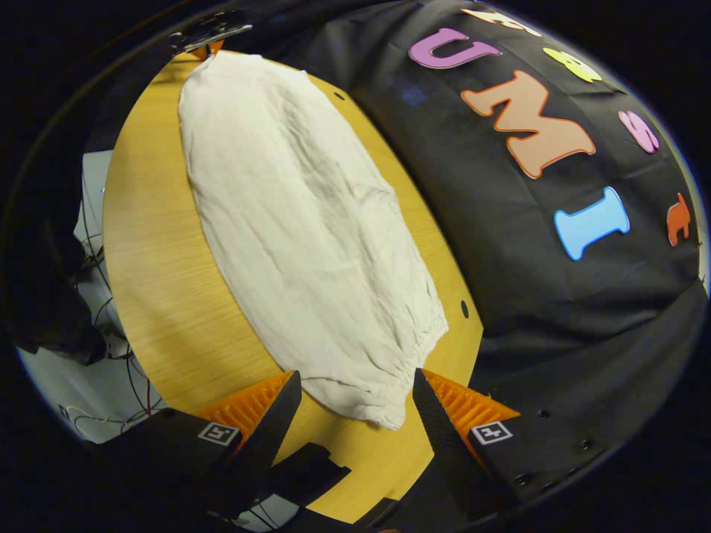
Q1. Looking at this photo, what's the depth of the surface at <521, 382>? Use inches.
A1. 24.2

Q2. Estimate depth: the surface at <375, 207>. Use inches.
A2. 15.9

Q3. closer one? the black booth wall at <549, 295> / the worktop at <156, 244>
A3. worktop

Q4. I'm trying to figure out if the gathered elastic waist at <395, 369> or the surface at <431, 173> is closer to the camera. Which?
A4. gathered elastic waist at <395, 369>

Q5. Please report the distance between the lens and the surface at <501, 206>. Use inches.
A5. 22.6

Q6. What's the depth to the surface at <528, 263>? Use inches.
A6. 22.4

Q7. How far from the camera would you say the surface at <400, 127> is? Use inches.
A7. 26.2

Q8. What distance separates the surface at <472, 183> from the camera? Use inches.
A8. 23.9

